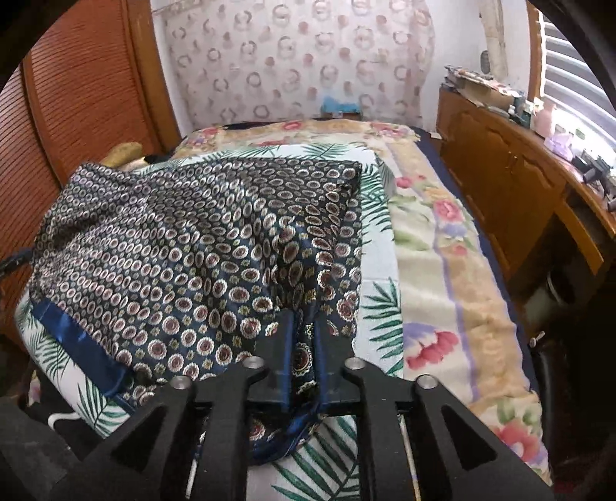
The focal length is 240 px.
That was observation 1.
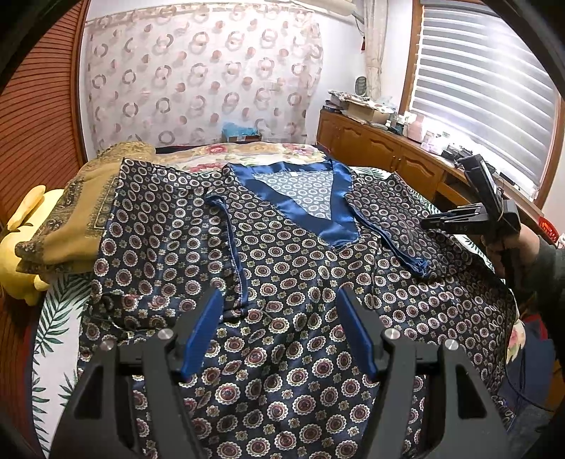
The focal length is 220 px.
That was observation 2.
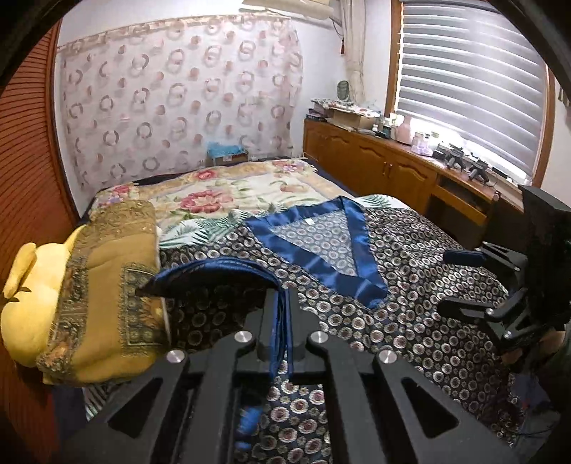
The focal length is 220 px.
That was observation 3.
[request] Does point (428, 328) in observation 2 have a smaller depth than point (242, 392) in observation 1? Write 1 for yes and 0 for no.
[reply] 0
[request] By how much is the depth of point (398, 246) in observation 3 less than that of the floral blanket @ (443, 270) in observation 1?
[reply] 14.5 cm
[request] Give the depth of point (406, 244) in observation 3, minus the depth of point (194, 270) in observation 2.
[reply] 15.9 cm
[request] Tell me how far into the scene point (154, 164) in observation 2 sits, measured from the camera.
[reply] 27.3 cm
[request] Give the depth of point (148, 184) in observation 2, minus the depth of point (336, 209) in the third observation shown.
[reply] -19.8 cm
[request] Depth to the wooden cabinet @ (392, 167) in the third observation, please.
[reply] 136.3 cm
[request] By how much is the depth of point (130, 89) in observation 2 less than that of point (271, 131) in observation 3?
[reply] 75.5 cm
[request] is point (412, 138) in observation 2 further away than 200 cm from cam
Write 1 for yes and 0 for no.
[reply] 0
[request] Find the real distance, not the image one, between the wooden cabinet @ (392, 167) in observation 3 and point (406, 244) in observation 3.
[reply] 125.2 cm
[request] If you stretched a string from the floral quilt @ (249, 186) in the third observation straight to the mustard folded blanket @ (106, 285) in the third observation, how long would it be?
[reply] 104.5 cm
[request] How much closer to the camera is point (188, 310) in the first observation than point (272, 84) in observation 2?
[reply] 152.8 cm
